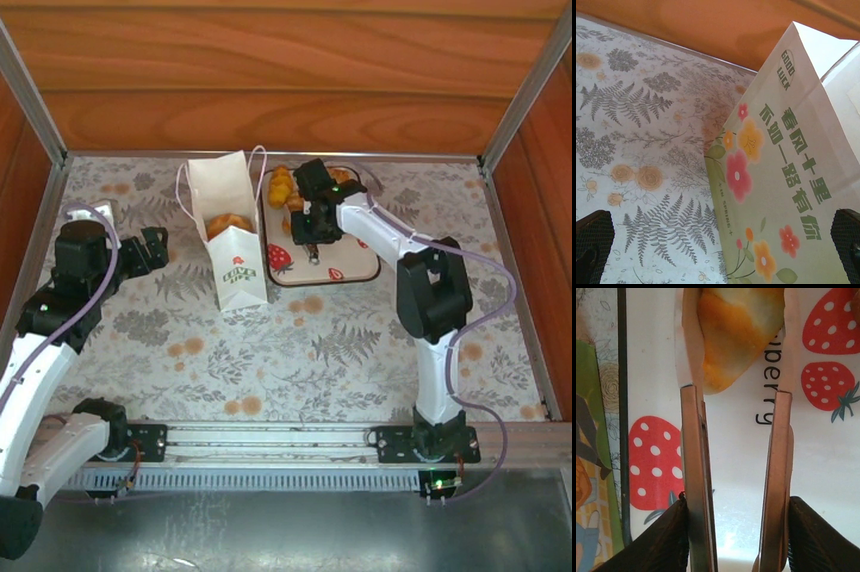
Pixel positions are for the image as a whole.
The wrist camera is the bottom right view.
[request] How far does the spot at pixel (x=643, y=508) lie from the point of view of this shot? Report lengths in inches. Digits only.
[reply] 7
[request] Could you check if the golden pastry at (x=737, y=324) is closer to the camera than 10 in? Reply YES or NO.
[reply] YES
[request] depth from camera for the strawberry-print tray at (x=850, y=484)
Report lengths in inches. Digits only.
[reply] 6
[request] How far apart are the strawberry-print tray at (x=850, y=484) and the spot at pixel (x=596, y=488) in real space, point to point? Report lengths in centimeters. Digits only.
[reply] 18
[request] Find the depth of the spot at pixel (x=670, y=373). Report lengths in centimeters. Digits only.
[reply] 17
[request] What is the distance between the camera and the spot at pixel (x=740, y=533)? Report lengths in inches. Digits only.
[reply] 7
